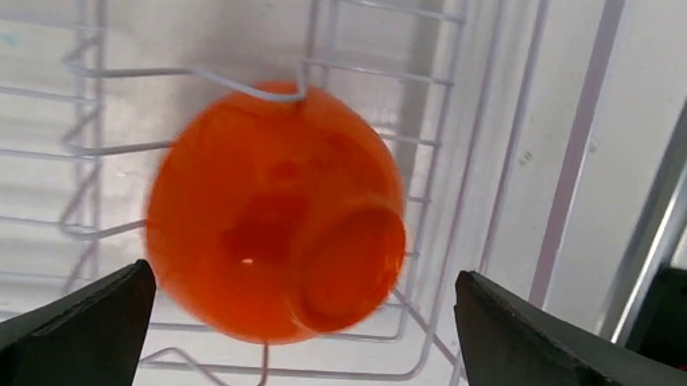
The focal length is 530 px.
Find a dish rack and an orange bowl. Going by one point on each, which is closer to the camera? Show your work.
Dish rack: pixel (70, 133), depth ≈ 25.8 cm
Orange bowl: pixel (276, 240), depth ≈ 17.8 cm
Compare the depths: 17.8 < 25.8
Closer to the camera: orange bowl
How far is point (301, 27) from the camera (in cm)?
25.9
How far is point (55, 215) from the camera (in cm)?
27.1
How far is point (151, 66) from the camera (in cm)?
25.6
